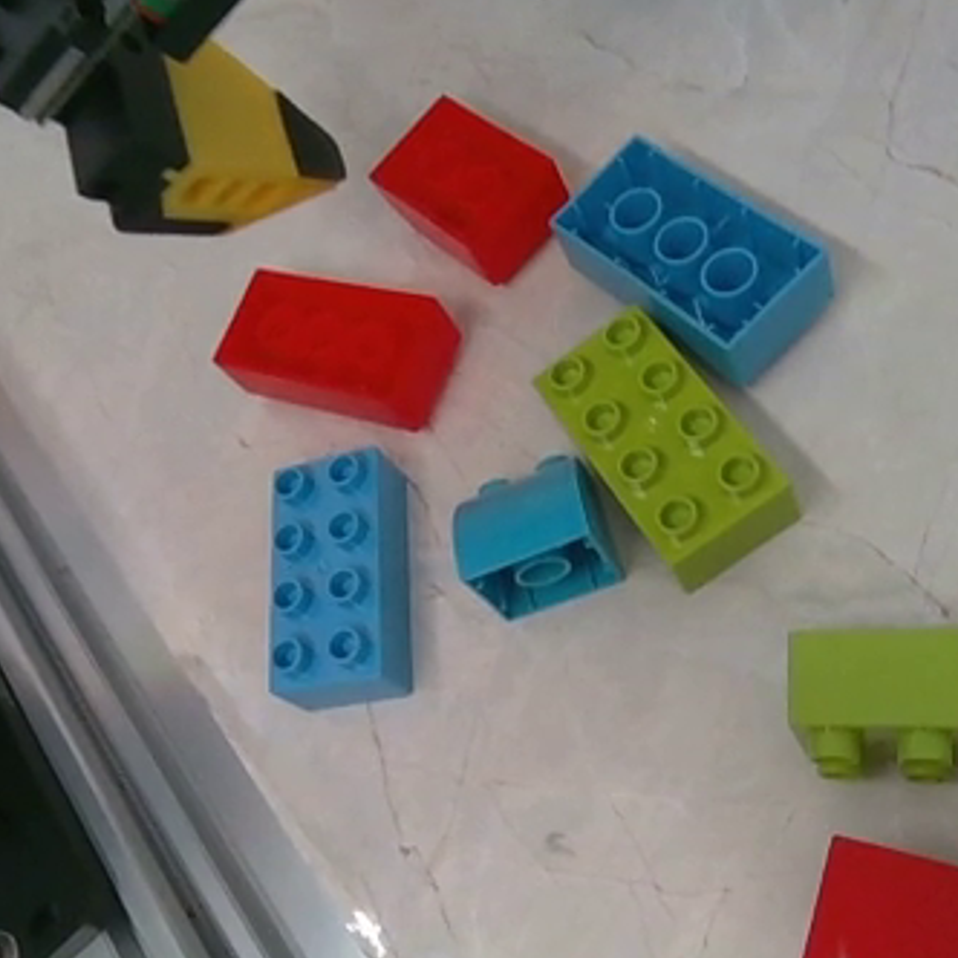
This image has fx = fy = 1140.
Prompt: Suppose the blue lego at x=719, y=272 moved straight down the image without any sideways drift. Would it end up in the right half of the frame?
Response: yes

Prompt: If we keep only the pixel columns to the left of the blue lego at x=719, y=272's center, is the blue brick at x=341, y=506's center kept?
Response: yes

Prompt: A cursor meant for the blue brick at x=341, y=506 was placed on the lime brick at x=688, y=474 by mistake. Which direction, as seen in this photo, corrects it: left or right?
Response: left

Prompt: If y counts upward from the bottom of the image, does min(y of the blue lego at x=719, y=272, y of the blue brick at x=341, y=506) equal the y of the blue lego at x=719, y=272?
Response: no

